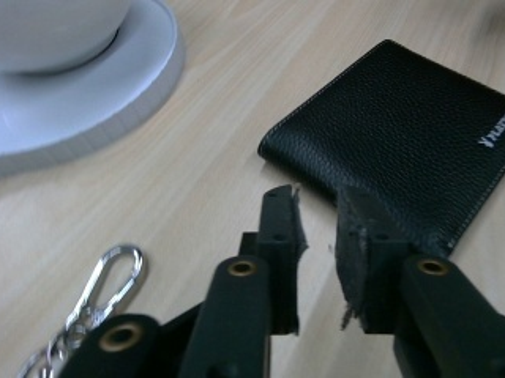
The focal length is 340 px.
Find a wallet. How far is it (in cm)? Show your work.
Pixel: (406, 133)
Opposite edges: (318, 90), (493, 188)
Apparent size = √((493 − 318)² + (188 − 90)²) = 201 px
True size ≈ 10.2 cm
Depth = focal length × true size / apparent size = 340 × 10.2 / 201 = 17.3 cm
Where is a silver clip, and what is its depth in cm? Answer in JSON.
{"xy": [87, 315], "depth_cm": 14.3}
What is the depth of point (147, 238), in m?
0.163
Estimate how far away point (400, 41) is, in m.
0.237
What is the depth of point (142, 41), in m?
0.229
